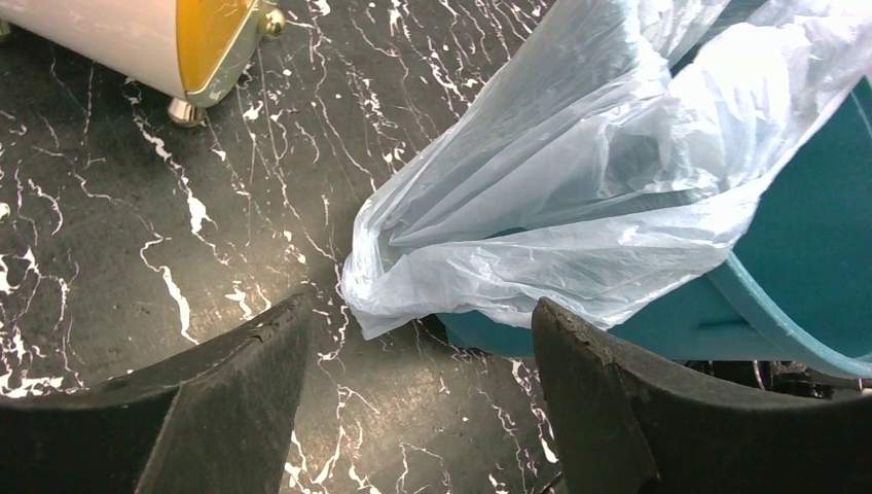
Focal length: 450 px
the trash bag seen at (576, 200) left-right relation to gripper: right
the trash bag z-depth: 6 inches
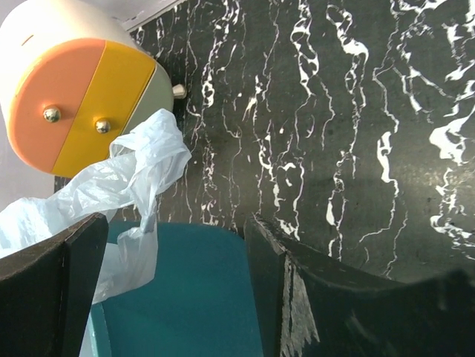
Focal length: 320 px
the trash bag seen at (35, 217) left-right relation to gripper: left
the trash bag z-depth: 7 inches
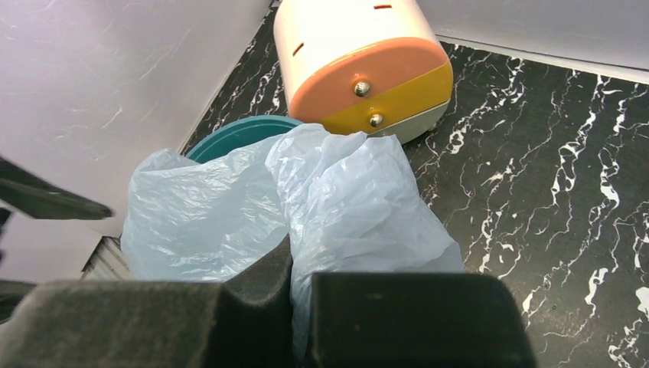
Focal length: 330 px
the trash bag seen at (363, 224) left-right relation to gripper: right
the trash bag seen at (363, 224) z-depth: 4 inches
